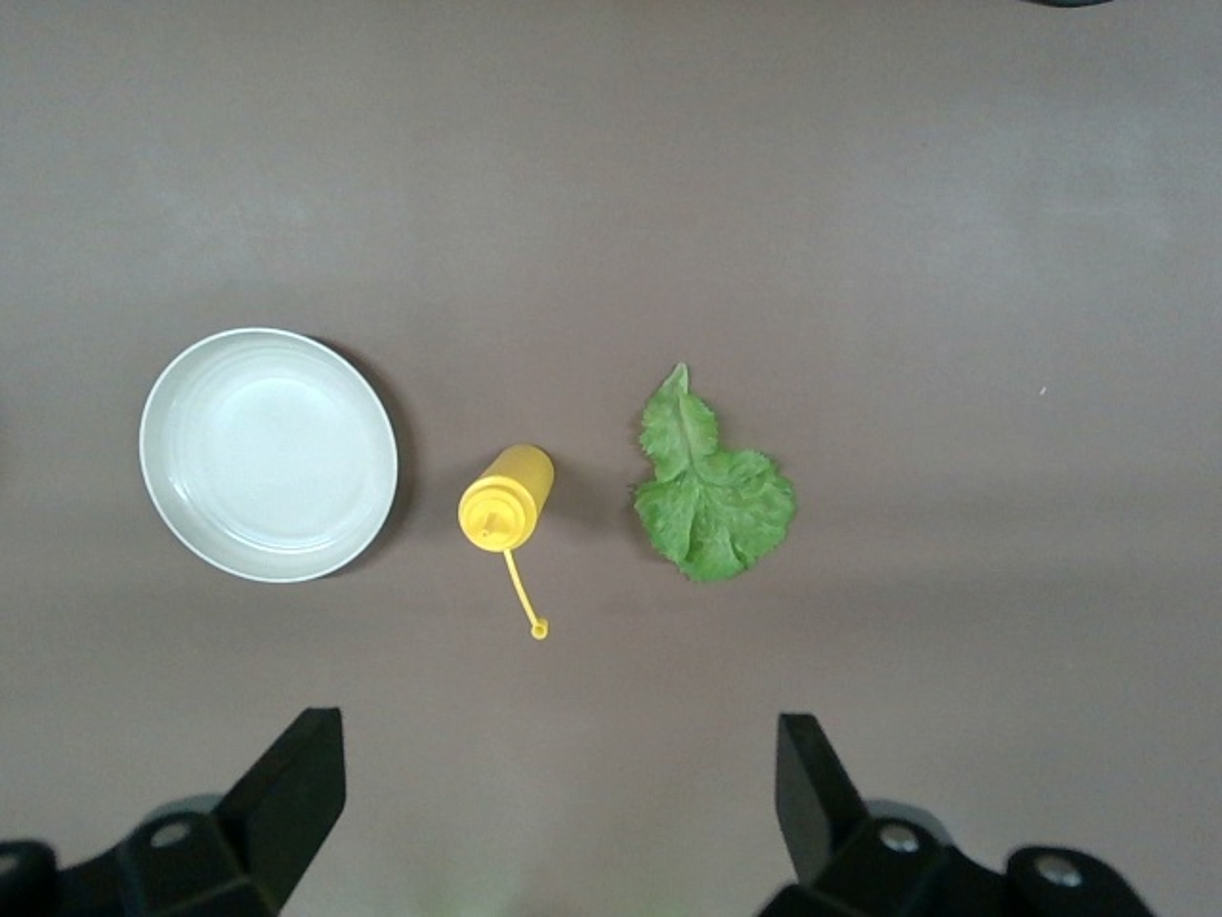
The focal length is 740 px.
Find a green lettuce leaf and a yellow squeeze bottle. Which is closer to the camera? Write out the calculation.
Green lettuce leaf: at (715, 507), depth ≈ 57.6 cm
Yellow squeeze bottle: at (503, 505), depth ≈ 43.6 cm
Comparison: 43.6 < 57.6
Answer: yellow squeeze bottle
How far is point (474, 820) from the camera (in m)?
0.65
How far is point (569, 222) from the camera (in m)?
0.55
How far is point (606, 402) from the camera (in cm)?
57.8
